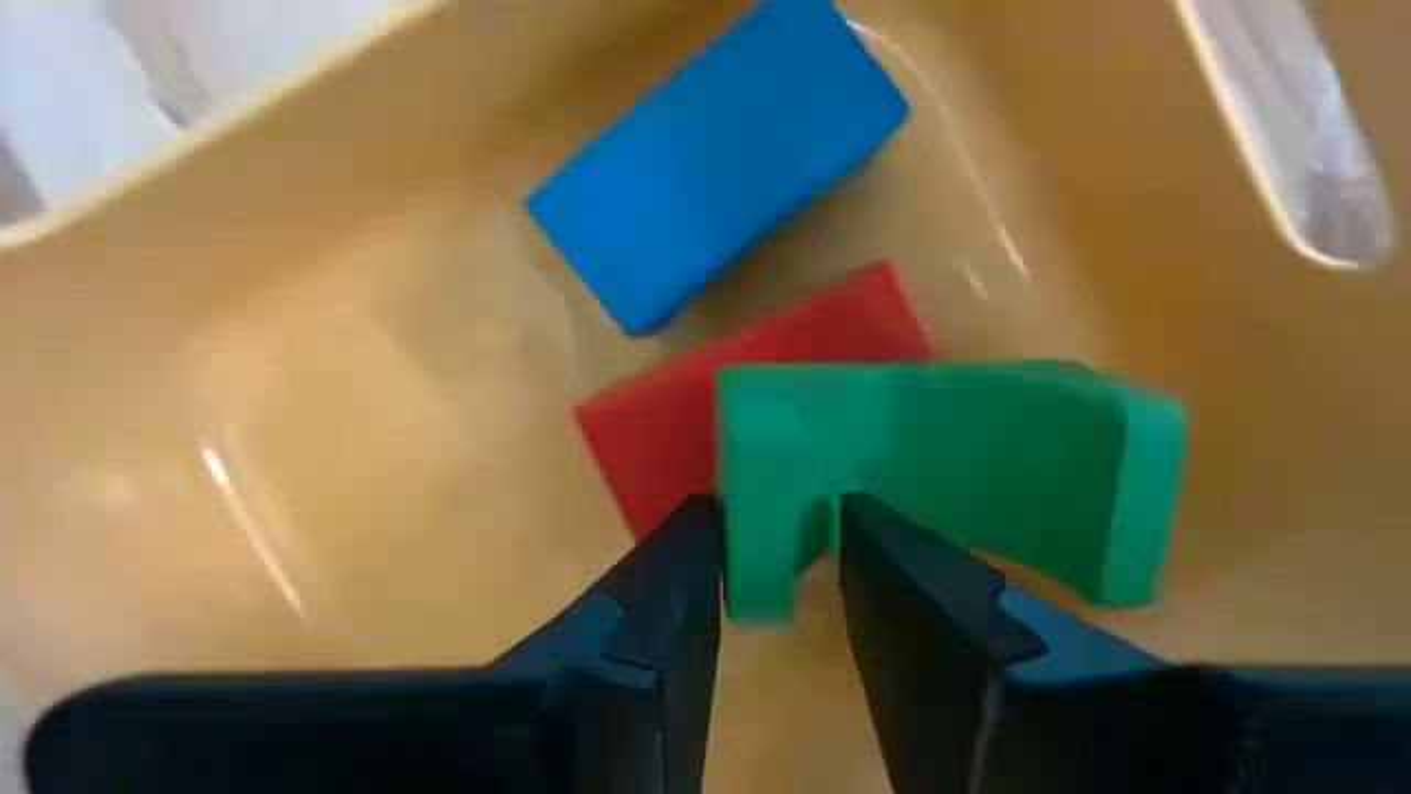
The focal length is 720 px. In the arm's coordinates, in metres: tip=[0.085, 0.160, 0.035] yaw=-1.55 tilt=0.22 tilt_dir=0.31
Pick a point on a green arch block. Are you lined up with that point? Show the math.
Green arch block: at (973, 473)
Going straight down, the gripper lands at: (787, 519)
Offset right in the picture ≈ 0.028 m
Offset up in the picture ≈ 0.007 m
Picture right, in the arm's axes = (cos(yaw), sin(yaw)) = (cos(-1.55), sin(-1.55)) = (0.021, -1.000)
Picture up, in the arm's axes = (-sin(yaw), cos(yaw)) = (1.000, 0.021)
Move = offset right × picture right + offset up × picture up = 0.028 × (0.021, -1.000) + 0.007 × (1.000, 0.021) = (0.008, -0.028) m
Target = tip + move = (0.085, 0.160) + (0.008, -0.028) = (0.093, 0.132) m
Length of the move = √(0.008² + (-0.028)²) = 0.029 m
Lined up (within 0.02 m)? 0.029 ≥ 0.02, so no
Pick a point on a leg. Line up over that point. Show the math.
Leg: at (772, 563)
Going straight down, the gripper lands at: (787, 519)
Offset right in the picture ≈ -0.002 m
Offset up in the picture ≈ -0.005 m
Picture right, in the arm's axes = (cos(yaw), sin(yaw)) = (cos(-1.55), sin(-1.55)) = (0.021, -1.000)
Picture up, in the arm's axes = (-sin(yaw), cos(yaw)) = (1.000, 0.021)
Move = offset right × picture right + offset up × picture up = -0.002 × (0.021, -1.000) + (-0.005) × (1.000, 0.021) = (-0.005, 0.002) m
Target = tip + move = (0.085, 0.160) + (-0.005, 0.002) = (0.080, 0.162) m
Length of the move = √((-0.005)² + 0.002²) = 0.005 m
Lined up before the move (within 0.02 m)? 0.005 < 0.02, so yes
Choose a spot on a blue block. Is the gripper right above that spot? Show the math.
Blue block: at (715, 159)
Going straight down, the gripper lands at: (787, 519)
Offset right in the picture ≈ -0.012 m
Offset up in the picture ≈ 0.054 m
Picture right, in the arm's axes = (cos(yaw), sin(yaw)) = (cos(-1.55), sin(-1.55)) = (0.021, -1.000)
Picture up, in the arm's axes = (-sin(yaw), cos(yaw)) = (1.000, 0.021)
Move = offset right × picture right + offset up × picture up = -0.012 × (0.021, -1.000) + 0.054 × (1.000, 0.021) = (0.054, 0.013) m
Target = tip + move = (0.085, 0.160) + (0.054, 0.013) = (0.139, 0.173) m
Length of the move = √(0.054² + 0.013²) = 0.056 m
Lined up (within 0.02 m)? 0.056 ≥ 0.02, so no
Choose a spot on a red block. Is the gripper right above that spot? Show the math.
Red block: at (658, 428)
Going straight down, the gripper lands at: (787, 519)
Offset right in the picture ≈ -0.022 m
Offset up in the picture ≈ 0.010 m
Picture right, in the arm's axes = (cos(yaw), sin(yaw)) = (cos(-1.55), sin(-1.55)) = (0.021, -1.000)
Picture up, in the arm's axes = (-sin(yaw), cos(yaw)) = (1.000, 0.021)
Move = offset right × picture right + offset up × picture up = -0.022 × (0.021, -1.000) + 0.010 × (1.000, 0.021) = (0.010, 0.022) m
Target = tip + move = (0.085, 0.160) + (0.010, 0.022) = (0.095, 0.182) m
Length of the move = √(0.010² + 0.022²) = 0.024 m
Lined up (within 0.02 m)? 0.024 ≥ 0.02, so no
